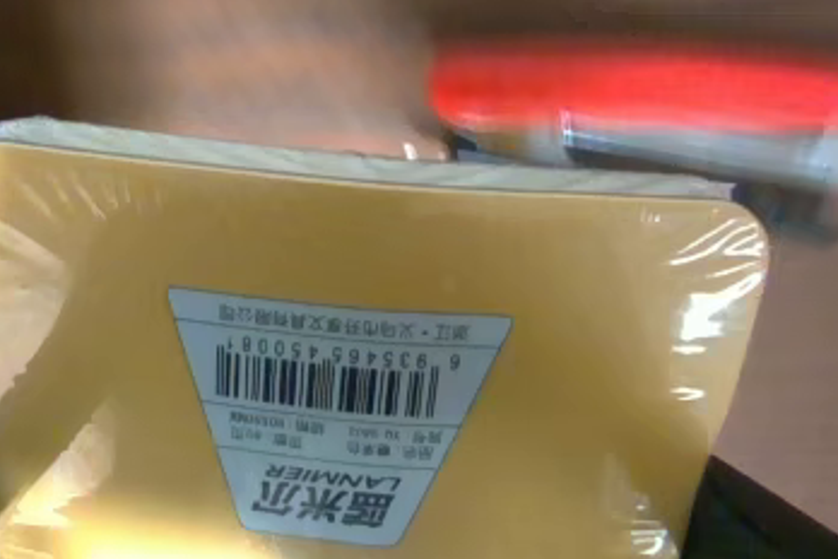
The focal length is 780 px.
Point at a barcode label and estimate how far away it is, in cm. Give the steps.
Position in the image: (326, 386)
Endpoints: (215, 374), (436, 394)
Span in pixels = √((436 - 215)² + (394 - 374)²) = 222 px
True span ≈ 2.1 cm
Distance = focal length · true span / span in pixels = 780 · 2.1 / 222 = 7.4 cm
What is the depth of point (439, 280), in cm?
7.1
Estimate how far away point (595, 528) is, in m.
0.08
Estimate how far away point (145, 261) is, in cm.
7.3
